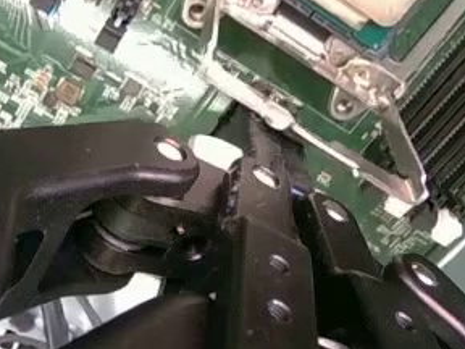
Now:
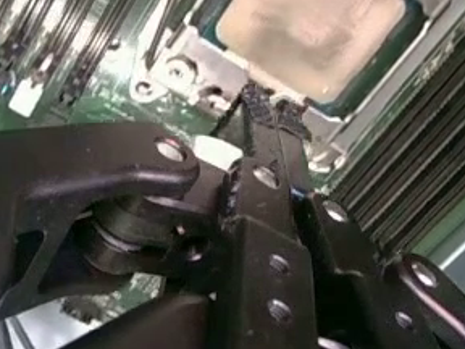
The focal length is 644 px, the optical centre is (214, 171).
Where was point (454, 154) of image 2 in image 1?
out of view
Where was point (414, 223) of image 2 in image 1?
out of view
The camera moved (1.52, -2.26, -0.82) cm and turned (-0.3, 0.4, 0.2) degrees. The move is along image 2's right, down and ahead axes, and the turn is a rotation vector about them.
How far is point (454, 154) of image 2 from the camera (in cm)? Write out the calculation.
Match in image 1: out of view, so can't triangulate
Estimated depth ≈ 20.8 cm
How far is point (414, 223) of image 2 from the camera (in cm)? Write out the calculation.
Match in image 1: out of view, so can't triangulate
Estimated depth ≈ 22.2 cm
